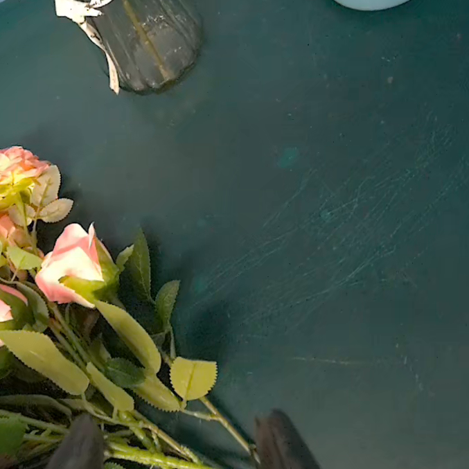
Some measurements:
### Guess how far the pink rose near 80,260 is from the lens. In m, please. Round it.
Approx. 0.37 m

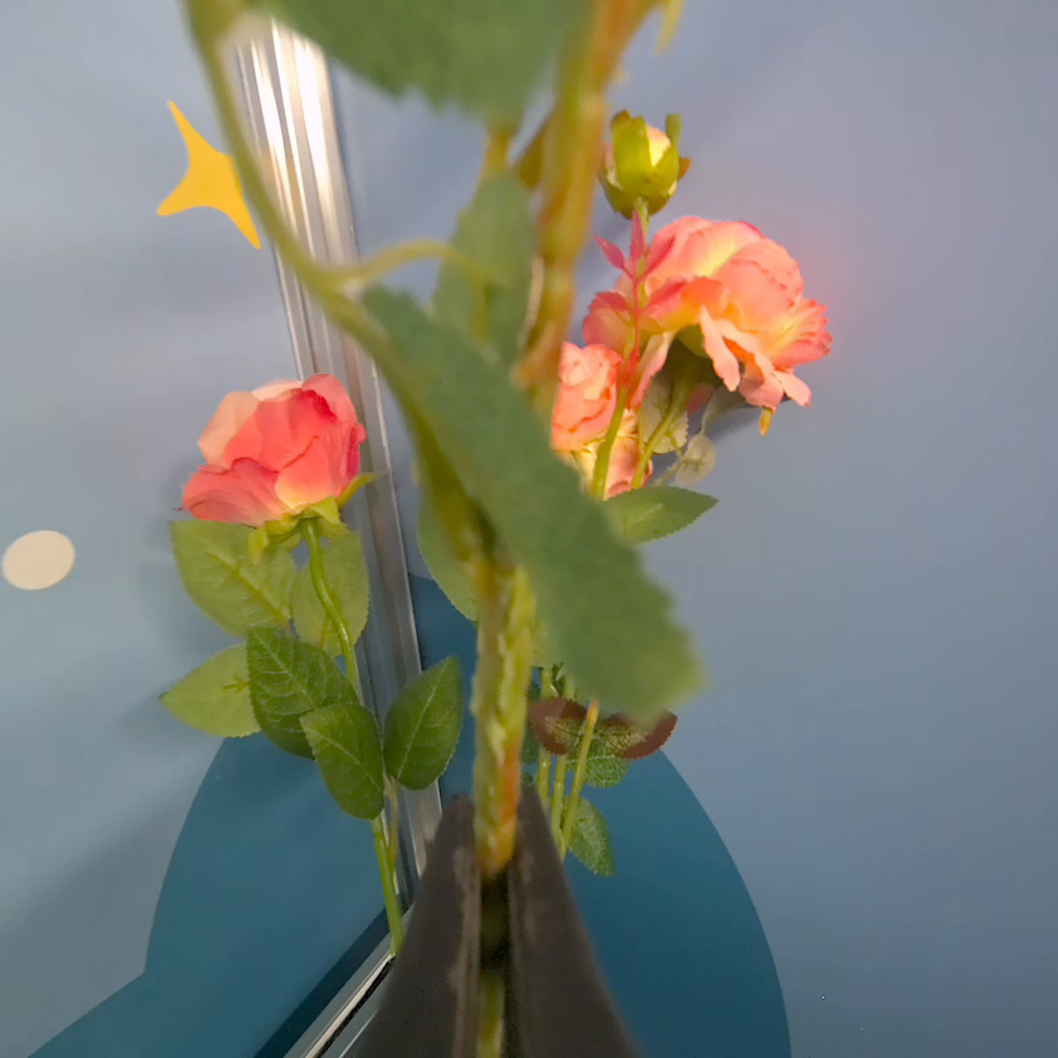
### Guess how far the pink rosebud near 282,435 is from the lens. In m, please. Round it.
Approx. 0.25 m

